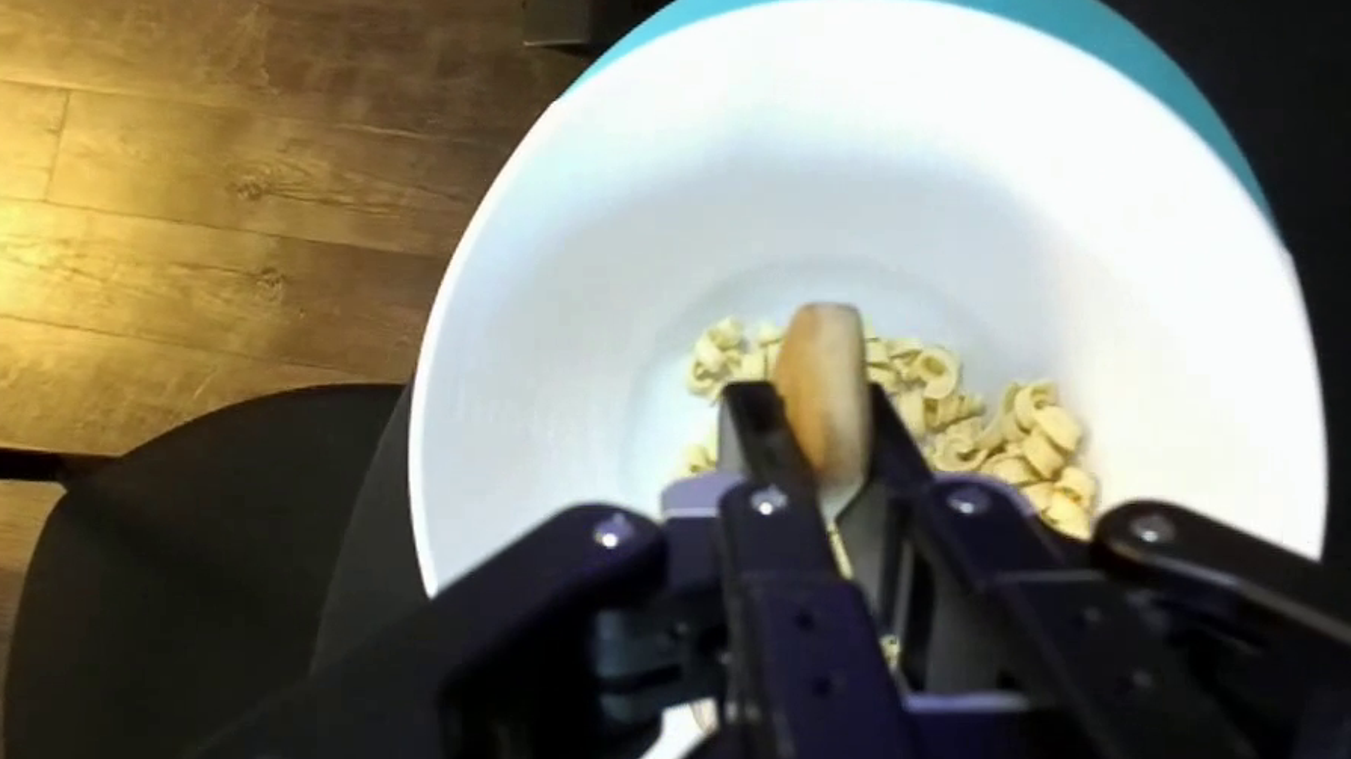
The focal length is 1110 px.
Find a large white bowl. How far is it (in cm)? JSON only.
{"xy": [871, 153], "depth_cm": 40.0}
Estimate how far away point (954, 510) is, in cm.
12.6
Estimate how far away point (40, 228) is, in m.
1.397
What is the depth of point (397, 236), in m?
1.332
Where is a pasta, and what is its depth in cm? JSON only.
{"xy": [1019, 447], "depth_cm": 42.7}
